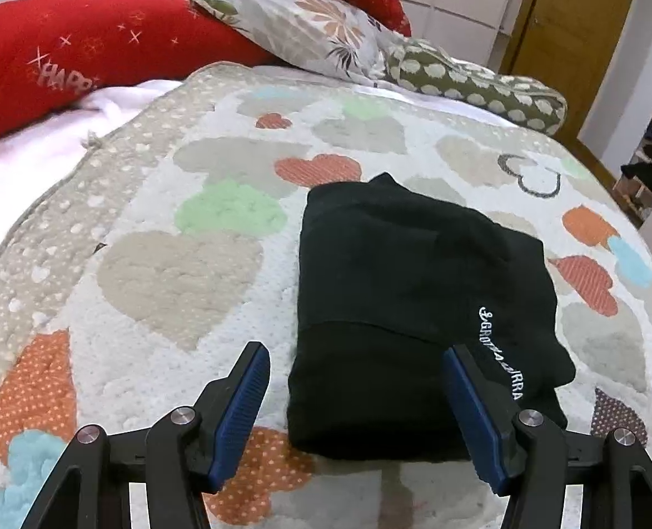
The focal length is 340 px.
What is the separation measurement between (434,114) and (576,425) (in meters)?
0.529

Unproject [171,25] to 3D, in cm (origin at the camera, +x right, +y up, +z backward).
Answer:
(-28.9, 42.8, -46.0)

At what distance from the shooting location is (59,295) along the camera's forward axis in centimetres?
19.4

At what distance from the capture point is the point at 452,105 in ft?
1.970

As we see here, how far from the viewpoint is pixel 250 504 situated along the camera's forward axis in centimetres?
13.0

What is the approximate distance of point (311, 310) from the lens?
17.0cm

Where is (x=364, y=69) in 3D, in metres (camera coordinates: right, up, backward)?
(0.071, 0.391, -0.604)

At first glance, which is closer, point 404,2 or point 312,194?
point 312,194

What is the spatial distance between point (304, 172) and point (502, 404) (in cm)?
30.2

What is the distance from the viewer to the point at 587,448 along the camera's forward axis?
58 mm

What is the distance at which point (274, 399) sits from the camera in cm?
17.3

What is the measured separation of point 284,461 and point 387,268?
11.7 cm

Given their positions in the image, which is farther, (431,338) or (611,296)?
(611,296)

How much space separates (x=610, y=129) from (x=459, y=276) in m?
3.086

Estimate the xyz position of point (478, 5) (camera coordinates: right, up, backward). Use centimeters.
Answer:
(86.5, 156.5, -145.8)

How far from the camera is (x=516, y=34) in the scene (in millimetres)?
1943

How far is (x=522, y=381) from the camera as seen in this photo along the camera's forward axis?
15.3 cm

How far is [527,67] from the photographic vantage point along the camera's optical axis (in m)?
2.082

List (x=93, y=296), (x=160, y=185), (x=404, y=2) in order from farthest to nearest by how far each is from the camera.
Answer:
(x=404, y=2) → (x=160, y=185) → (x=93, y=296)

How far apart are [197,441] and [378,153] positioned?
37.7 centimetres

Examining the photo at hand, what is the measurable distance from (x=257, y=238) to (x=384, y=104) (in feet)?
1.247

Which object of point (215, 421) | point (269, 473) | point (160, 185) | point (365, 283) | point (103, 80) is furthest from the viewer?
point (103, 80)

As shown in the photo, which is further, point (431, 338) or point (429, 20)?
point (429, 20)
